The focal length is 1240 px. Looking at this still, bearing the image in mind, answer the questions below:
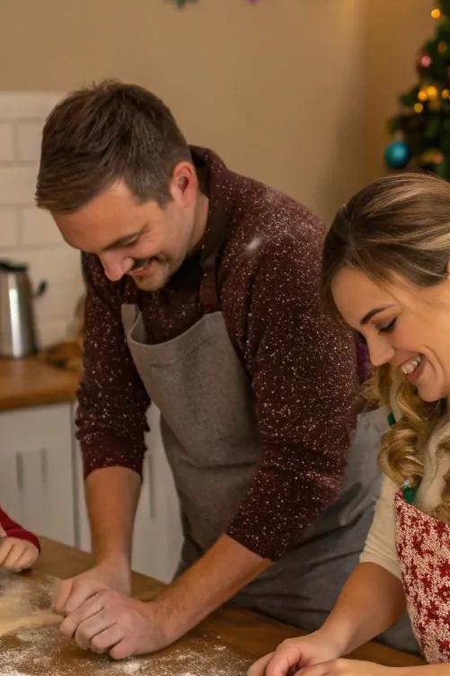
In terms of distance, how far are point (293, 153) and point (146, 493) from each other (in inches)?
58.3

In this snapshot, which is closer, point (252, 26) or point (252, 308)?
point (252, 308)

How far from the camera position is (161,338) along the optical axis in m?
1.99

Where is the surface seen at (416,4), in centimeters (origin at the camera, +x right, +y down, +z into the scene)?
(67, -116, 436)

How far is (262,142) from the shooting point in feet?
14.2

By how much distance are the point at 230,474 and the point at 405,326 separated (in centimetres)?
69

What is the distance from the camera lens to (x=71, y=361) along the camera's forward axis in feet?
11.5

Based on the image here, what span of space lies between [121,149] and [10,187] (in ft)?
7.00

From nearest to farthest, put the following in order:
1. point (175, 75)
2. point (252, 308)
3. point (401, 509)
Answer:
point (401, 509), point (252, 308), point (175, 75)

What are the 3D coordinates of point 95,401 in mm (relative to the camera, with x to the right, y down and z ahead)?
(-221, 109, 2132)

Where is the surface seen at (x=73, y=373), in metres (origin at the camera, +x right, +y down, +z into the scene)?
(-0.42, 0.10, 3.43)

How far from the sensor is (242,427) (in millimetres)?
1961

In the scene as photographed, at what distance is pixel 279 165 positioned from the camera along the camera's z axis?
4.37 metres

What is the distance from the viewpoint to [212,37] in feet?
13.6

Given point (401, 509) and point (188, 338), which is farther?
point (188, 338)

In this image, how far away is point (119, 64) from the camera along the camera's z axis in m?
3.93

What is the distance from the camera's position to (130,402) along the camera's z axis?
213 cm

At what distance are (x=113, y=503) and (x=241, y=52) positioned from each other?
8.28 feet

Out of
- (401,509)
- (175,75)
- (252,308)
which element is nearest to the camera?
(401,509)

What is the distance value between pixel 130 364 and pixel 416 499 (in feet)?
2.35

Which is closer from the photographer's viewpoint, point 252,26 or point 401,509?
point 401,509

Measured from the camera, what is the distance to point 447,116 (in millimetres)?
3758

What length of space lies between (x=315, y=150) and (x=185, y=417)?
8.66 ft
